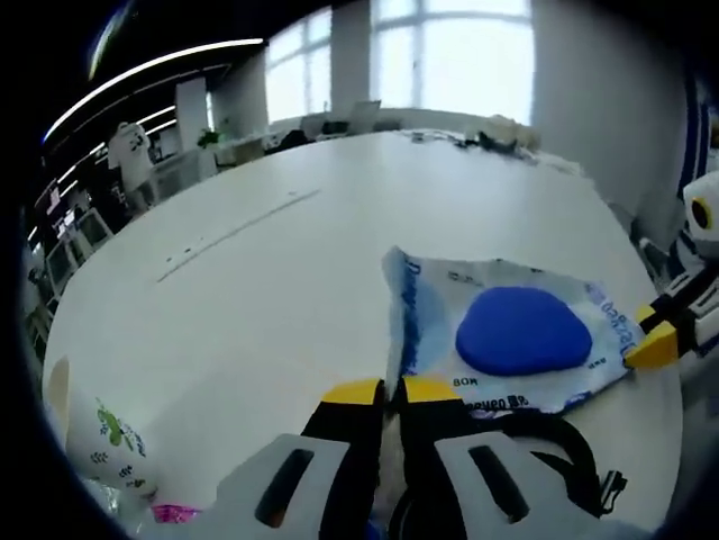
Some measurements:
From the viewpoint of this photo, the plastic packet located at [506, 338] is 13 cm away.
Between the spot at [492, 118] and the white table located at [257, 270], the greater distance from the camera belongs to the spot at [492, 118].
From the lens, the spot at [378, 200] is about 34 cm away.
Checking the spot at [244, 145] against the spot at [320, 302], the farther from the camera turns out to be the spot at [244, 145].
Relative to the camera, the spot at [421, 246] sits at a depth of 24 cm.
